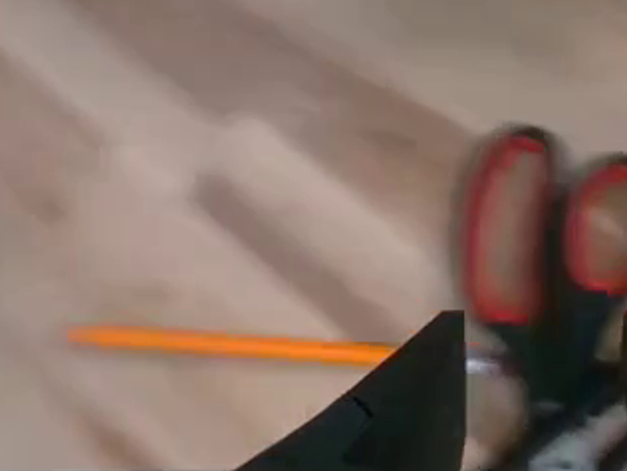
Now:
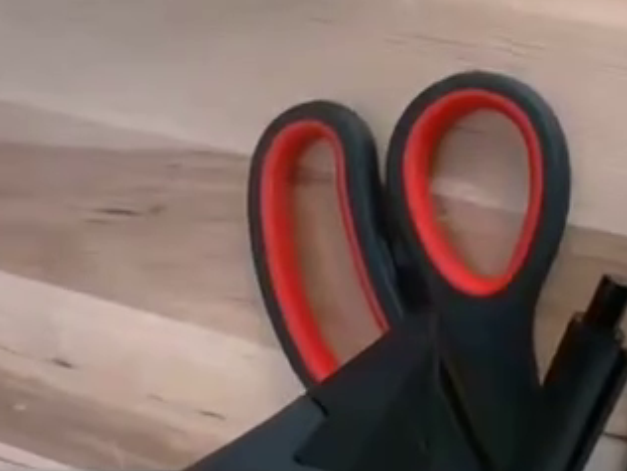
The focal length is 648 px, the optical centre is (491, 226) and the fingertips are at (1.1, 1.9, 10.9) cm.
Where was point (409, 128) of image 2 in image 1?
[591, 173]
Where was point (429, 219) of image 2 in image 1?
[577, 230]
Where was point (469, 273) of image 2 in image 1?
[585, 273]
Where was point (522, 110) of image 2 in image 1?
out of view
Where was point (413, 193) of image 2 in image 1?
[574, 211]
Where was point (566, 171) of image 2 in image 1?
out of view
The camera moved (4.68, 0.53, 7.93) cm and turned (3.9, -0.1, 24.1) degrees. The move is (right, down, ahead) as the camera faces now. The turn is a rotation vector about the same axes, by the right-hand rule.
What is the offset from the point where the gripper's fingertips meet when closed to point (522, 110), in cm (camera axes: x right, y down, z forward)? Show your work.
In image 1: out of view, so can't triangulate
Depth by eye ≈ 13.3 cm
Right of the camera = (x − centre x) × depth ÷ focal length = (522 − 491) × 13.3 ÷ 648 = 0.6 cm
Down from the camera = (y − centre y) × depth ÷ focal length = (110 − 226) × 13.3 ÷ 648 = -2.4 cm
From the fingertips = (right, down, depth) − fingertips = (0.6, -2.4, 13.3) − (1.1, 1.9, 10.9) = (-0.5, -4.3, 2.4) cm
If I closed now, would that point be between the fingertips? no
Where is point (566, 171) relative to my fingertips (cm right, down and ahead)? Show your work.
In image 1: out of view, so can't triangulate
Depth by eye ≈ 13.3 cm
Right of the camera = (x − centre x) × depth ÷ focal length = (566 − 491) × 13.3 ÷ 648 = 1.5 cm
Down from the camera = (y − centre y) × depth ÷ focal length = (171 − 226) × 13.3 ÷ 648 = -1.1 cm
From the fingertips = (right, down, depth) − fingertips = (1.5, -1.1, 13.3) − (1.1, 1.9, 10.9) = (0.4, -3.0, 2.4) cm
If I closed now, would that point be between the fingertips? no
